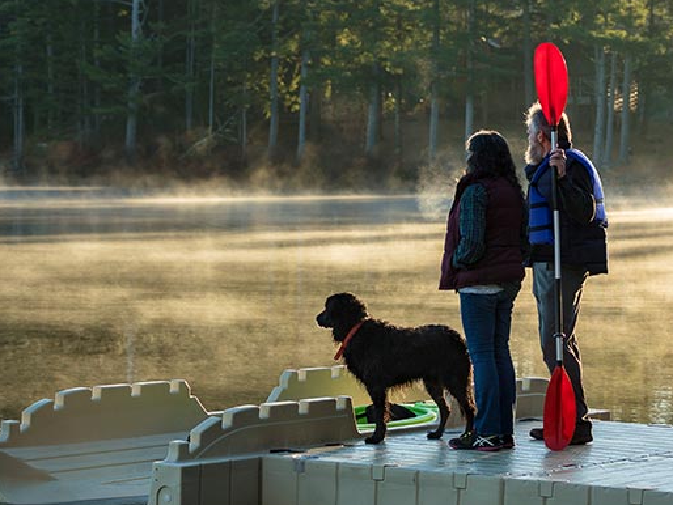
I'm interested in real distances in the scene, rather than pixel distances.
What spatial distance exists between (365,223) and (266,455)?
3807 cm

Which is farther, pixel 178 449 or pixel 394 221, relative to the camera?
pixel 394 221

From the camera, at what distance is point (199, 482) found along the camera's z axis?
32.1 ft

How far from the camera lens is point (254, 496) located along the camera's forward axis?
10058mm

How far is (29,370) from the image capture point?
16452mm

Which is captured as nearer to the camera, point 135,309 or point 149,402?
point 149,402

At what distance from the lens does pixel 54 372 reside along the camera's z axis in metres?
16.4

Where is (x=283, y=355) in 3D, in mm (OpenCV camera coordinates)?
(-485, 940, 17957)

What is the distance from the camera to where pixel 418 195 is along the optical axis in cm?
7261

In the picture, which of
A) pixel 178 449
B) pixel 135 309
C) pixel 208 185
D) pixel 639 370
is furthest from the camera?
pixel 208 185

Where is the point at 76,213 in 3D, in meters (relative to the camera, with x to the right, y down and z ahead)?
(-6.75, -1.00, 51.07)

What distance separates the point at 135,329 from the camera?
2050cm

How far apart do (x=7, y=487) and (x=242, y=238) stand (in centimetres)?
2824

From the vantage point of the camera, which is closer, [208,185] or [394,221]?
[394,221]

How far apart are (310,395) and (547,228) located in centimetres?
236

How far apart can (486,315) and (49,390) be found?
555 centimetres

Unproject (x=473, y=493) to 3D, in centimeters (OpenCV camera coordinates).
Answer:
(66, 116, 943)

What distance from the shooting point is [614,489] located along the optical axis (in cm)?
903

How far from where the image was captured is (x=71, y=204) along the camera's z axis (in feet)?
192

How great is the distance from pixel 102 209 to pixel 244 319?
33.2 m

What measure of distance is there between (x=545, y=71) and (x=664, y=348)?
326 inches

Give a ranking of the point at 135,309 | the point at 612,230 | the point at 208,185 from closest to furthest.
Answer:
the point at 135,309, the point at 612,230, the point at 208,185

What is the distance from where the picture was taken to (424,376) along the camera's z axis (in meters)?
10.7
